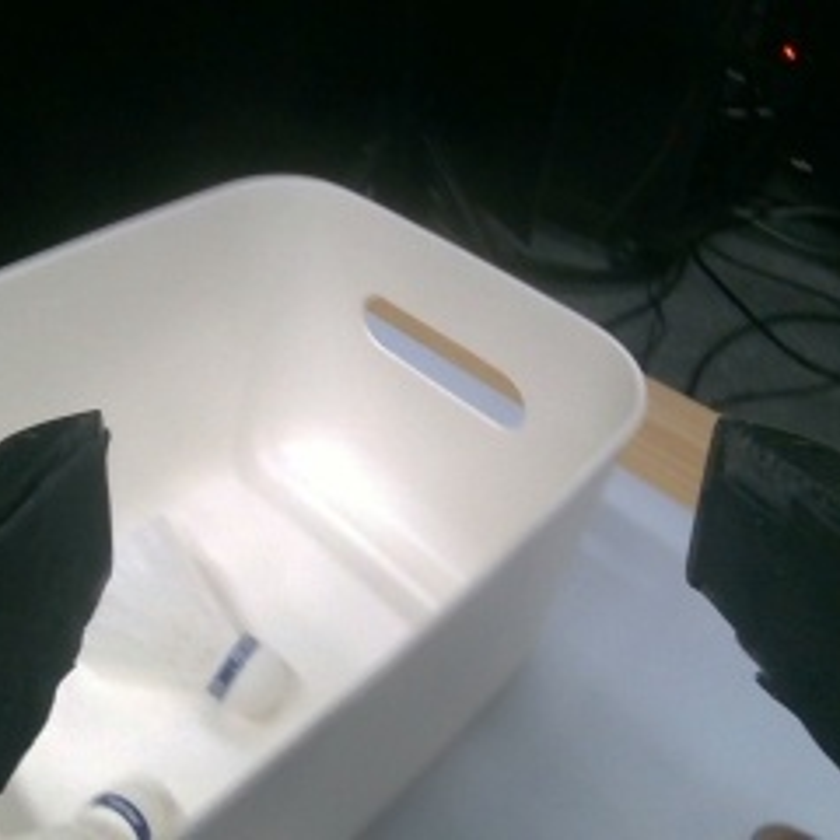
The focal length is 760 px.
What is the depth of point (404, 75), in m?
1.343
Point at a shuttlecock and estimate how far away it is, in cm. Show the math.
Position in the image: (169, 638)
Edges: (132, 680), (227, 602)
Size in the image = √((227 - 132)² + (680 - 602)²) = 123 px
Physical size ≈ 5.0 cm
Distance from the camera = focal length · physical size / size in the image = 760 · 5.0 / 123 = 30.9 cm
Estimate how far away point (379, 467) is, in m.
0.350
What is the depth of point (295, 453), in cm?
37.5
